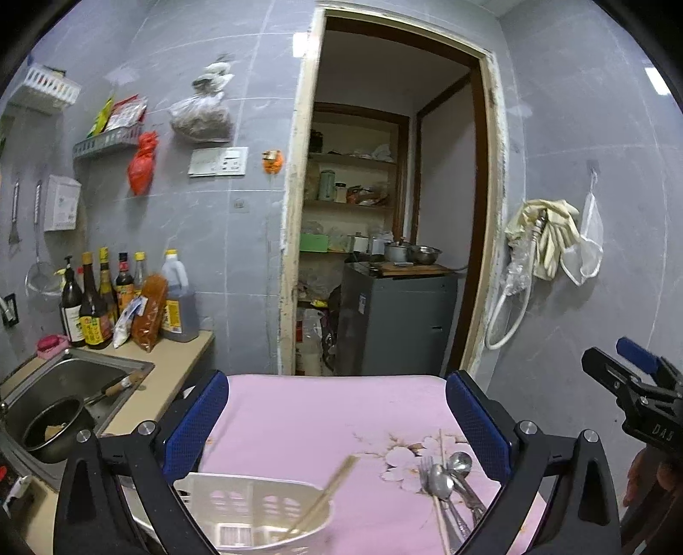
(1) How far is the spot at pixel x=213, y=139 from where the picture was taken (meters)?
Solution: The camera is 0.570 meters from the spot at pixel x=213, y=139.
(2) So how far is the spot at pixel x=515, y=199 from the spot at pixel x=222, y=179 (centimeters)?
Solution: The distance is about 100.8 centimeters.
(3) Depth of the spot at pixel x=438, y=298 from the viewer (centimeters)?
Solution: 127.4 centimeters from the camera.
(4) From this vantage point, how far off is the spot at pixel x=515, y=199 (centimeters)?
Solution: Close to 77.4 centimeters.
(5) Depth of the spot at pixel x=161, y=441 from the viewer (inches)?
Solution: Looks like 2.3 inches.
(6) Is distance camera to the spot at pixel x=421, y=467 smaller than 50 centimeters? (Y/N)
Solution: Y
